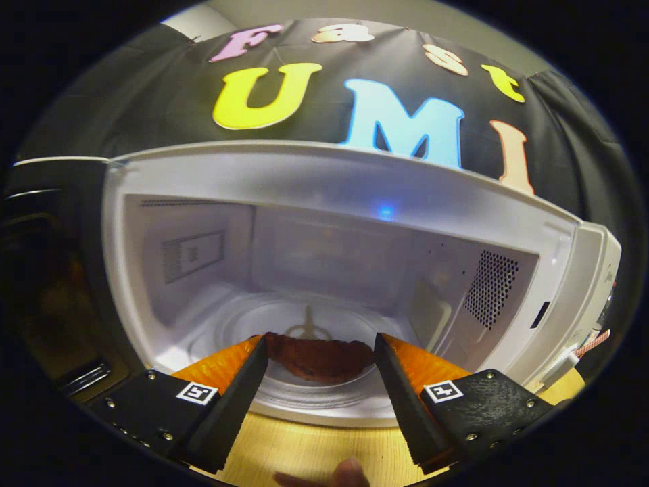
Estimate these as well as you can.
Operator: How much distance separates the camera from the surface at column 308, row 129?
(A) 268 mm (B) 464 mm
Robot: (B)
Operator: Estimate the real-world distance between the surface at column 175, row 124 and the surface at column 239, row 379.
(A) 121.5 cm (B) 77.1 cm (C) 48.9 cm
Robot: (B)
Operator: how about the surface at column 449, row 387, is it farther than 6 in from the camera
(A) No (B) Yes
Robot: (A)
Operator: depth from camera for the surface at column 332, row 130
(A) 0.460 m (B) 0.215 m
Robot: (A)
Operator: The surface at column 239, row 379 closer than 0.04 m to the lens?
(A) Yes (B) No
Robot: (B)
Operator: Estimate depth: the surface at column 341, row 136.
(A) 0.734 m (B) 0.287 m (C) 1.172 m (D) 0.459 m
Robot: (D)
